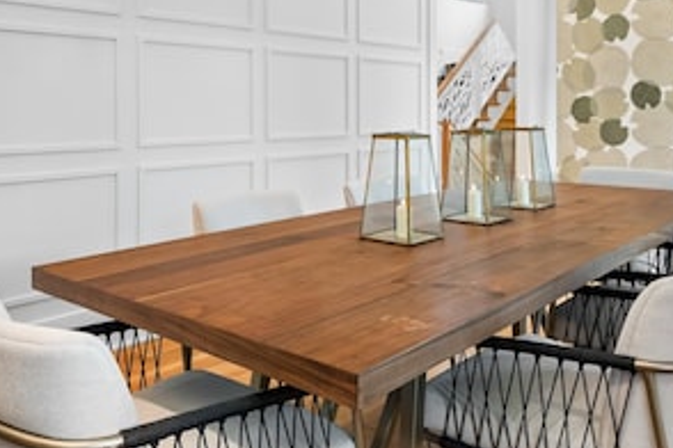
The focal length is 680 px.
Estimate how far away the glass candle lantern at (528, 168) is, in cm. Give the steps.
Edge pixels: (524, 126), (533, 210)
Actual span ≈ 26.9 cm
Apparent span = sqrt((533 - 524)^2 + (210 - 126)^2) = 84 px
Distance = focal length * actual span / apparent span = 680 * 26.9 / 84 = 217.8 cm
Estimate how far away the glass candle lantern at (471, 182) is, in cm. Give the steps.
Edge pixels: (475, 128), (475, 224)
Actual span ≈ 27.7 cm
Apparent span = 224 - 128 = 96 px
Distance = focal length * actual span / apparent span = 680 * 27.7 / 96 = 196.2 cm
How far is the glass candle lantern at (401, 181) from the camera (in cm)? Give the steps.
Edge pixels: (401, 131), (401, 245)
Actual span ≈ 27.7 cm
Apparent span = 245 - 131 = 114 px
Distance = focal length * actual span / apparent span = 680 * 27.7 / 114 = 165.2 cm
